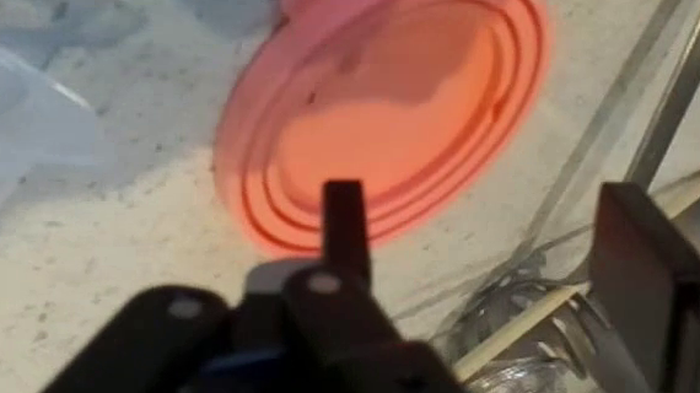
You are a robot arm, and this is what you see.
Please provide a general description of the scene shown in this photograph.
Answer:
A translucent, rounded item with concentric ridges lies on a pale, speckled surface, with the dark jaws of a gripper in the foreground. Clear, plastic-like material is visible at the left, and several shiny metallic items lie at the lower right.
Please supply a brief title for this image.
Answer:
Gripper Above a Speckled Surface
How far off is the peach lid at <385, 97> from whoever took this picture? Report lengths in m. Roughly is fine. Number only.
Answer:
0.22
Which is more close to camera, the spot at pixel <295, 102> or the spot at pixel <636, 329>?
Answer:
spot at pixel <636, 329>
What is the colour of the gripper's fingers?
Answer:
The gripper's fingers are black.
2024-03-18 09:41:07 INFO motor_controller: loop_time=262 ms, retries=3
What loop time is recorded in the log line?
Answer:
262 ms
